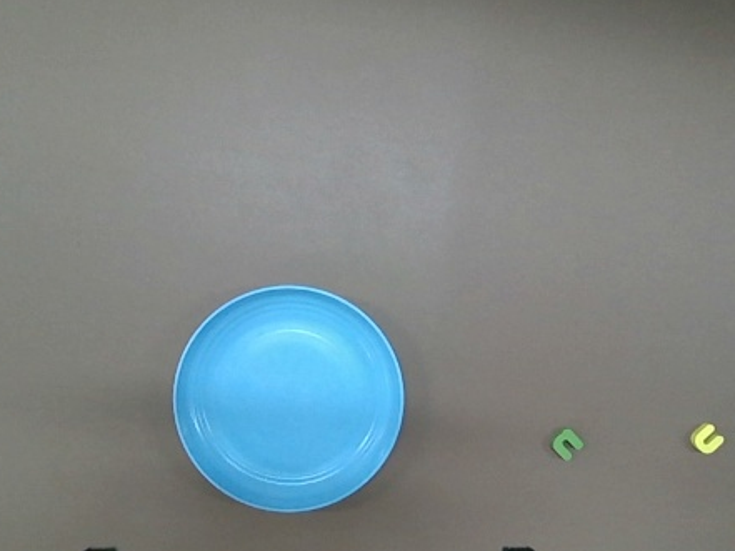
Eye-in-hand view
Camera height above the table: 575 mm
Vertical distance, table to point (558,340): 0 mm
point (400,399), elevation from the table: 22 mm
